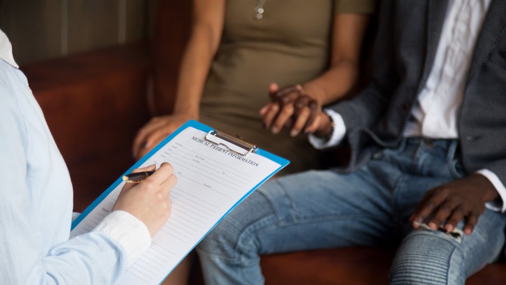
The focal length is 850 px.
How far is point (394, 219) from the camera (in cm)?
188.9
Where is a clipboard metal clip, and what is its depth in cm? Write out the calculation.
Position in the image: (231, 143)
Opposite edges: (207, 133), (255, 151)
Apparent size = sqrt((255 - 207)**2 + (151 - 133)**2) = 51 px
True size ~ 9.3 cm
Distance from the camera = focal length * true size / apparent size = 850 * 9.3 / 51 = 155.0 cm
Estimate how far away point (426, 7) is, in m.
1.969
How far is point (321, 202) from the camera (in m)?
1.913
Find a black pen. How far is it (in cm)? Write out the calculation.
Position in the image: (137, 176)
Opposite edges: (123, 180), (154, 172)
Apparent size = sqrt((154 - 123)**2 + (180 - 172)**2) = 32 px
True size ~ 5.6 cm
Distance from the camera = focal length * true size / apparent size = 850 * 5.6 / 32 = 148.8 cm
